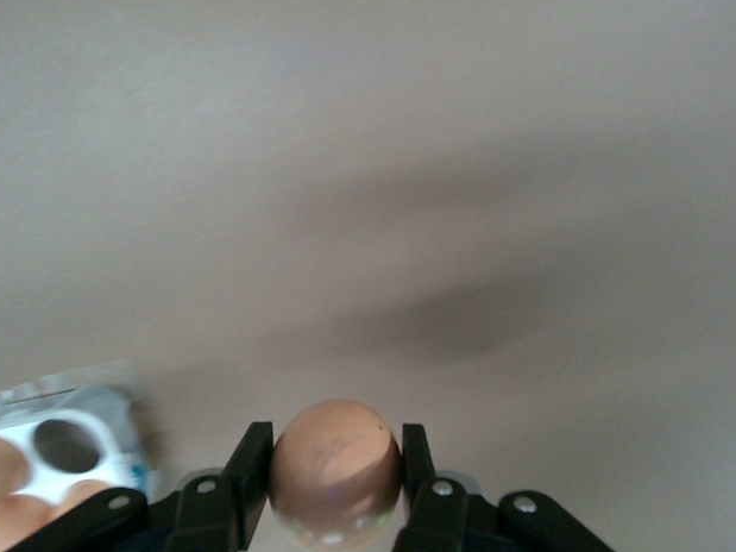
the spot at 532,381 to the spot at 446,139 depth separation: 46 millimetres
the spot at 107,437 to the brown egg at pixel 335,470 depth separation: 139 millimetres
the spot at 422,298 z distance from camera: 284 millimetres
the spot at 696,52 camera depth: 254 millimetres
